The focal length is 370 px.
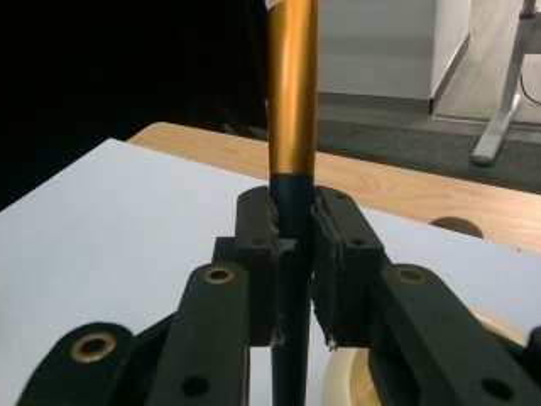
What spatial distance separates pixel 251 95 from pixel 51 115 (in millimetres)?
740

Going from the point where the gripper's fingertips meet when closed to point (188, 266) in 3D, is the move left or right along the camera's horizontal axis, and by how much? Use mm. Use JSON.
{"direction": "left", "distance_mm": 87}

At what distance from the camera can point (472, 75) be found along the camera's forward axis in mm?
1832

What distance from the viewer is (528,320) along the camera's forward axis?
0.865 ft

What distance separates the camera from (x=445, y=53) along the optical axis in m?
1.66

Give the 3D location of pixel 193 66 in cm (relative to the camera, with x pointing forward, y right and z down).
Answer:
(149.6, -31.7, -56.0)

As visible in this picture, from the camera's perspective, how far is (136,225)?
0.43 metres

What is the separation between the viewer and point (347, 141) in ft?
5.32

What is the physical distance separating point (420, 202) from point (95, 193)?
41.5 centimetres

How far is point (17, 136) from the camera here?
0.99m

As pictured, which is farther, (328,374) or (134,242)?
(134,242)

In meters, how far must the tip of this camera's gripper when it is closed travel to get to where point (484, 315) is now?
0.12

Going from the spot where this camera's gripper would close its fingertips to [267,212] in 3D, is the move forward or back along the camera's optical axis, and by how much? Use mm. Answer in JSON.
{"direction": "back", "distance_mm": 21}

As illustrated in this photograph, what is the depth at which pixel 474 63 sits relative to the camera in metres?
1.91

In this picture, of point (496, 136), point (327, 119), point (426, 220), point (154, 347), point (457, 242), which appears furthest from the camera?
point (327, 119)

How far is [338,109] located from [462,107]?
54.3 centimetres

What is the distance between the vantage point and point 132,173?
521 mm

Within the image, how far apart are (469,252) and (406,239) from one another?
0.05m

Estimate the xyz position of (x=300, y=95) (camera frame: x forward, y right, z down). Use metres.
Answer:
(0.092, 0.007, -0.027)

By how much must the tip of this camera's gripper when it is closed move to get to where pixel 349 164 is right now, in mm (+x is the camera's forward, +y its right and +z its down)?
(360, 95, -55)

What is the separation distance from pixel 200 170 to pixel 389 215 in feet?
0.83

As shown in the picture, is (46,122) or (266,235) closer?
(266,235)

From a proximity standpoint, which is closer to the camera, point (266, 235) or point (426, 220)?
point (266, 235)

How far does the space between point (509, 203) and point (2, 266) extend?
56.1 cm

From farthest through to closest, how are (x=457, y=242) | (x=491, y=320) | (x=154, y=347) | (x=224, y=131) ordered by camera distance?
(x=224, y=131), (x=457, y=242), (x=491, y=320), (x=154, y=347)

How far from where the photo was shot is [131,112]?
129.8cm

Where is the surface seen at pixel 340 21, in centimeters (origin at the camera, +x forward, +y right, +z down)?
(158.7, 30.1, -78.3)
